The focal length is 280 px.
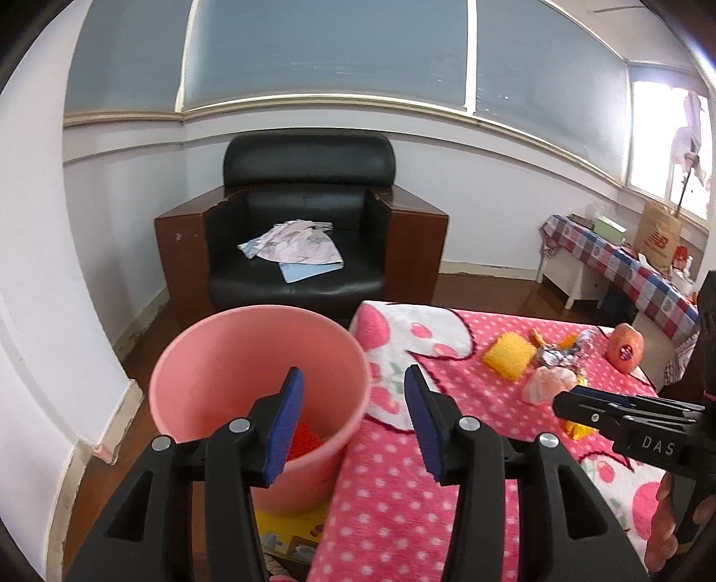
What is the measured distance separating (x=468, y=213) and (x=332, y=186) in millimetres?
856

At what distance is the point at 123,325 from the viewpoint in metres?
0.887

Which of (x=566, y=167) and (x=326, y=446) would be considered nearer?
(x=326, y=446)

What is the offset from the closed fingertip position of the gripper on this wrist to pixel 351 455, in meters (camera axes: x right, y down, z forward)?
(-0.004, 0.095, 0.081)

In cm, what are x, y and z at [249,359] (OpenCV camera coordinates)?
(-14.0, 7.3, 34.1)

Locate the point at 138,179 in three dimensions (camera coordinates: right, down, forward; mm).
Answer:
(-973, -557, 848)

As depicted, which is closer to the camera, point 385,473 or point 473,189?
point 385,473

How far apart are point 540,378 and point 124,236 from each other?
139.1cm

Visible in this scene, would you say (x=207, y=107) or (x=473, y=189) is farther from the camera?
(x=473, y=189)

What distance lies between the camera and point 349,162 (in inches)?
45.14

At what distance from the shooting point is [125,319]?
90.1cm

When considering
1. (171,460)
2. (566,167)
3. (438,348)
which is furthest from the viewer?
(566,167)

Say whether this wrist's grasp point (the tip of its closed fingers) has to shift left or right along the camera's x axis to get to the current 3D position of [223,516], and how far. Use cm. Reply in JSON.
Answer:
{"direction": "left", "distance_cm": 2.9}

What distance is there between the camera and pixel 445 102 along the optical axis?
1.130 meters

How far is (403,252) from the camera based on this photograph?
80.3 centimetres

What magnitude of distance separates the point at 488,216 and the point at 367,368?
1617 millimetres

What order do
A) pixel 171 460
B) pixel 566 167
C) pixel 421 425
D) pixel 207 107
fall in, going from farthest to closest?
pixel 566 167
pixel 207 107
pixel 421 425
pixel 171 460

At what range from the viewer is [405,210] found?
2.447 ft

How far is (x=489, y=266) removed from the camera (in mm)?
1710

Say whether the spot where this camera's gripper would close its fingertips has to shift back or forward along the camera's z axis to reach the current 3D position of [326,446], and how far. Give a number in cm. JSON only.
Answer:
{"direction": "forward", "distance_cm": 5.8}

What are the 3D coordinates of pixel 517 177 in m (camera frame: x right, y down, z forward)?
(1.007, -0.789, 1.375)

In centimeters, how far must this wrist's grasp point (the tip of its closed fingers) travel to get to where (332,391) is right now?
19.8

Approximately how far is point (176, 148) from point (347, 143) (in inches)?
36.83

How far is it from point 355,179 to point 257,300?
75.2 centimetres

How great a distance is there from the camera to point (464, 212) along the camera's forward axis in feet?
4.938

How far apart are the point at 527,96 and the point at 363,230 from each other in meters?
1.370

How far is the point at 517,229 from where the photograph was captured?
61.87 inches
